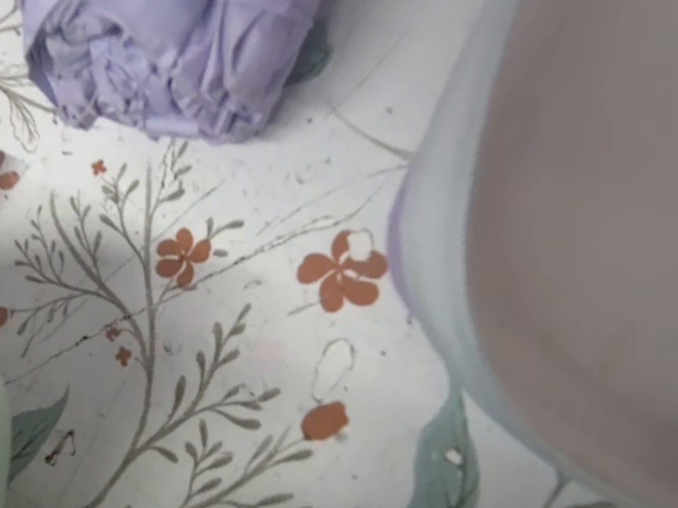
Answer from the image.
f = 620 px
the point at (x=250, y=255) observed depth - 5.4 in
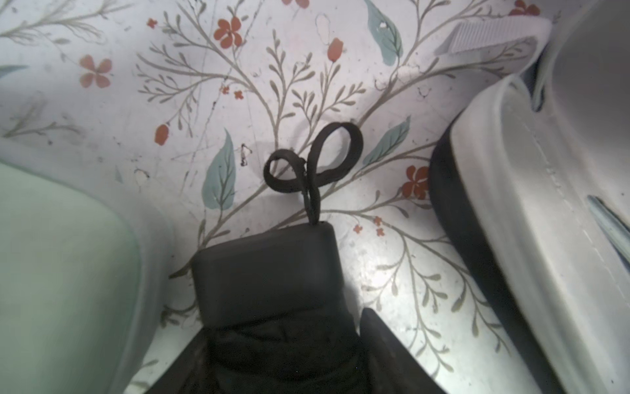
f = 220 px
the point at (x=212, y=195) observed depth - 3.7 in
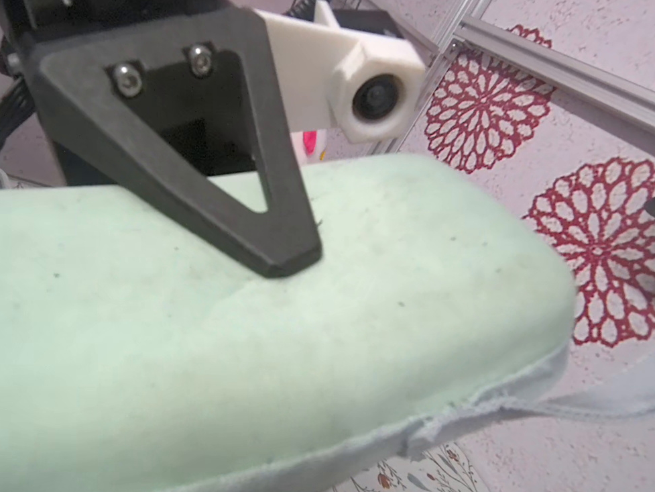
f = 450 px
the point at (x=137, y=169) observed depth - 4.4 in
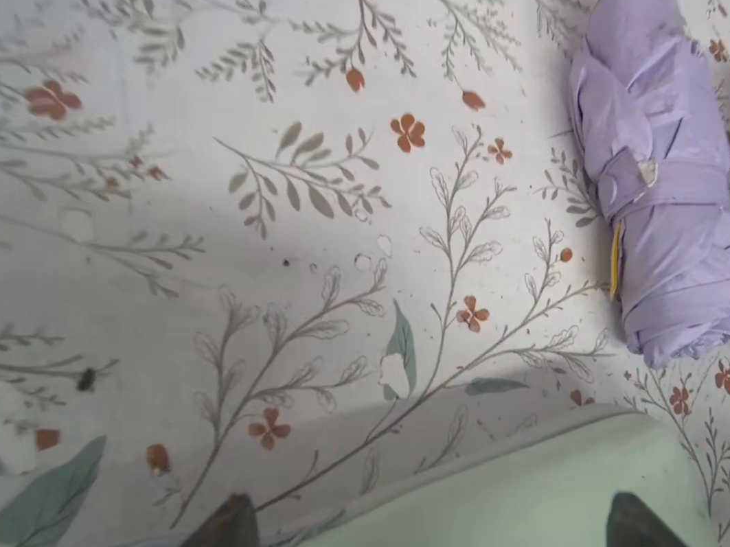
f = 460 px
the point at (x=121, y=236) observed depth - 6.5 in
